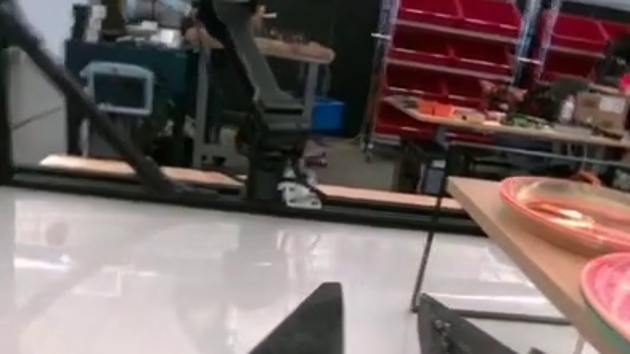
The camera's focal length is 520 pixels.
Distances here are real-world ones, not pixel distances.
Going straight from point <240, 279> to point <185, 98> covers 233.5 centimeters.
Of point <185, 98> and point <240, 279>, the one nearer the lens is point <240, 279>.
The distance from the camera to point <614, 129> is 329.8 centimeters.
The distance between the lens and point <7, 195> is 65.6 centimeters.
